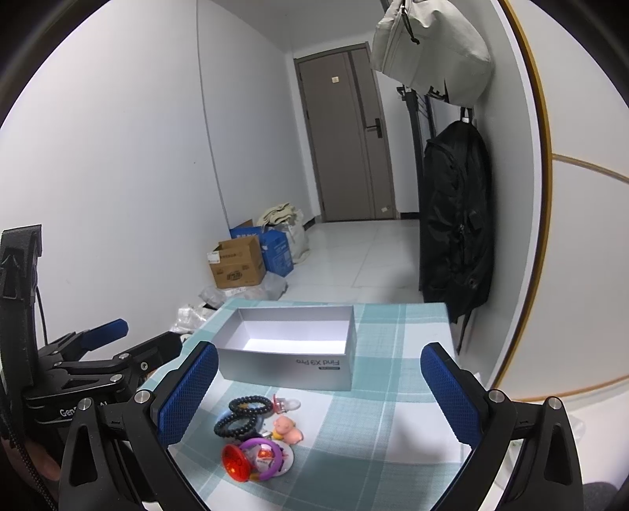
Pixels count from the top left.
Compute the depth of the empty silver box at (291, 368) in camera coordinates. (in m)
0.260 m.
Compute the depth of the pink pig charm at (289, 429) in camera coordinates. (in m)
0.207 m.
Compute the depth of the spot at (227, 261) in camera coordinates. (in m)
1.195 m.
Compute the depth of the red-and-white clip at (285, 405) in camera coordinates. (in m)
0.253 m.
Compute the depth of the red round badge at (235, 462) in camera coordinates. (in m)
0.166 m.
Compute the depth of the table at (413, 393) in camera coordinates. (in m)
0.236 m.
